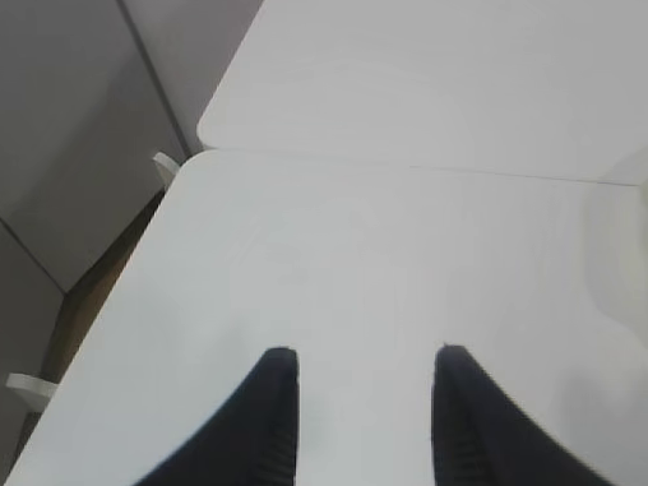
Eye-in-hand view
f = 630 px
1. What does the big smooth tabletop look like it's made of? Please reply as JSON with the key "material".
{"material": "laminate"}
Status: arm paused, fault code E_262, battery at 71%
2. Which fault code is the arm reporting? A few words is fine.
Fault code E_262
3. How far is the desk at [365, 249] from where the picture was taken?
41.4 centimeters
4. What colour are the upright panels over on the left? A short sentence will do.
The panels on the left are grey.
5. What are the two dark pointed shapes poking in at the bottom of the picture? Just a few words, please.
The gripper's fingers
